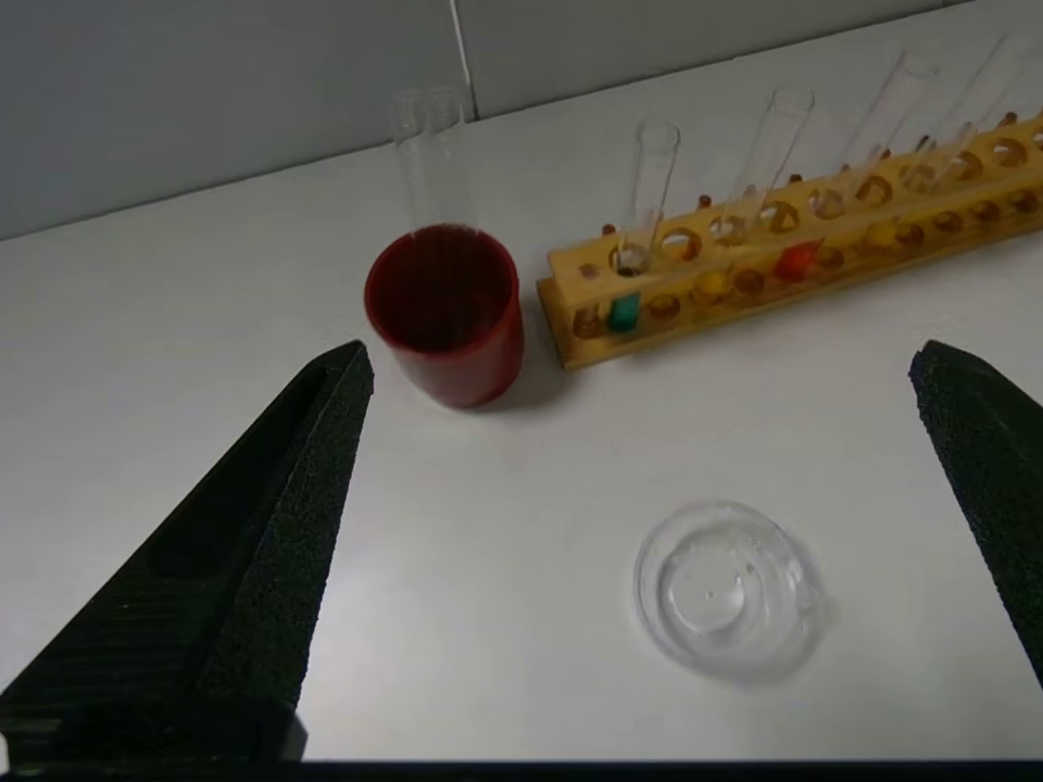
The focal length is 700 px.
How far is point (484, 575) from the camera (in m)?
0.407
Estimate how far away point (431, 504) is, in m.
0.423
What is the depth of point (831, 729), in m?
0.372
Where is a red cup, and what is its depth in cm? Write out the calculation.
Location: (442, 278)
Opposite edges: (434, 226), (453, 406)
Apparent size = √((453 - 434)² + (406 - 226)²) = 181 px
Real size ≈ 10.6 cm
Depth = focal length · real size / apparent size = 700 · 10.6 / 181 = 41.0 cm
